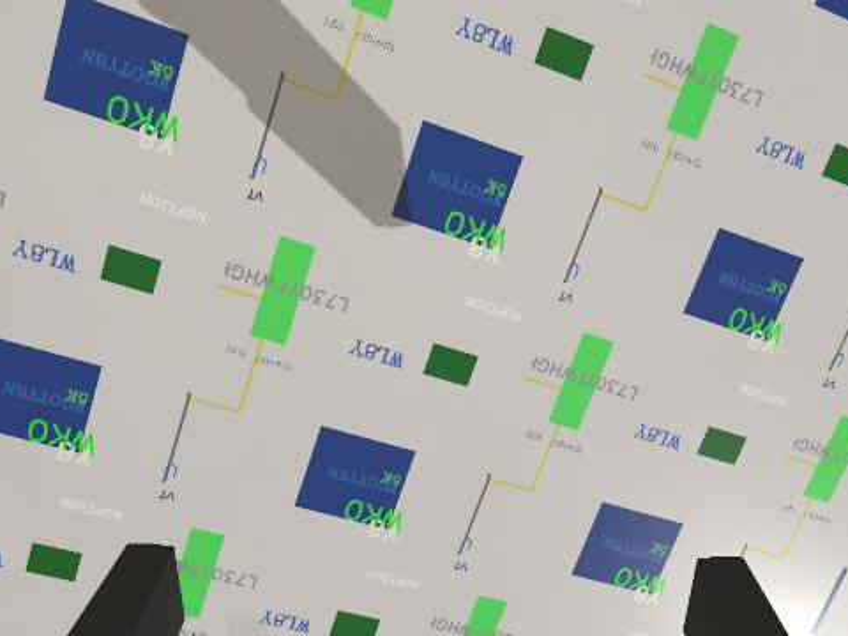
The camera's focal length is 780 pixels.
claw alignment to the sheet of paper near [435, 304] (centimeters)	0 left, 3 up
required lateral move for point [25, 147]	left
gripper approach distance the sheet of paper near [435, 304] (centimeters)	5
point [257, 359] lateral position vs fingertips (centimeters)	4 left
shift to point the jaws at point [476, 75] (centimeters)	1 right, 7 up
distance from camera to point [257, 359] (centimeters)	15
